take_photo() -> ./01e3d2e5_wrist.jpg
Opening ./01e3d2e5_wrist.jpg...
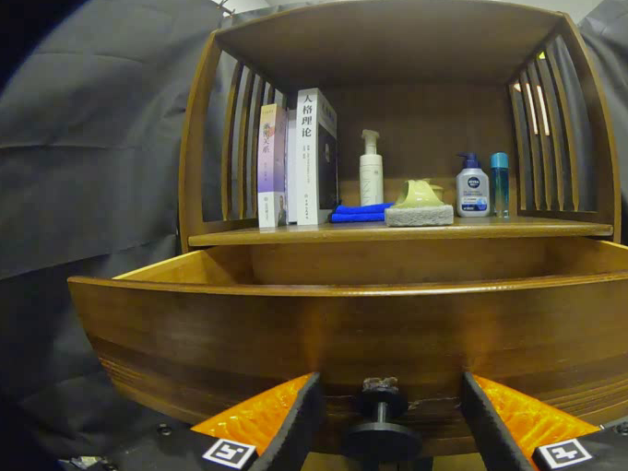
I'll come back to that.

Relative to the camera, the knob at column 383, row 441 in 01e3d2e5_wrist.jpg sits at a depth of 98mm.
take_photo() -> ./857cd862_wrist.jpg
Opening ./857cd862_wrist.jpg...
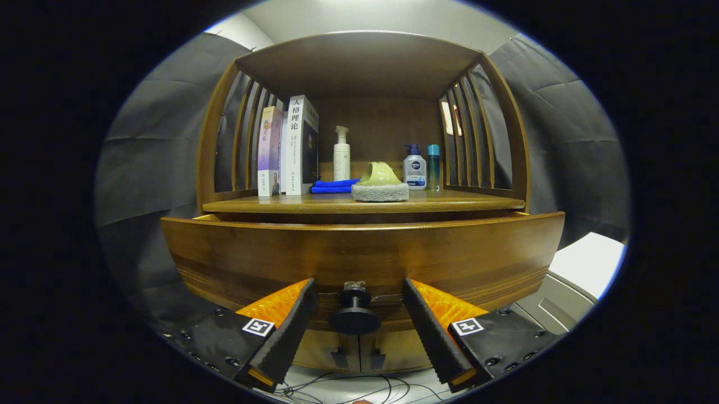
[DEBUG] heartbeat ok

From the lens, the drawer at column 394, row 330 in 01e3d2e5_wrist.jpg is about 128mm away.
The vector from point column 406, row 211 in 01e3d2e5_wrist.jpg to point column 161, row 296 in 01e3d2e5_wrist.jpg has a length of 242mm.
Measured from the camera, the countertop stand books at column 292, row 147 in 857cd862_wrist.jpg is 343mm away.
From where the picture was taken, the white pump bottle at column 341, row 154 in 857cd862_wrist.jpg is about 436mm away.
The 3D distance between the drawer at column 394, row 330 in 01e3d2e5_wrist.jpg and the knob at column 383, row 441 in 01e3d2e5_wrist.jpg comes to 60mm.
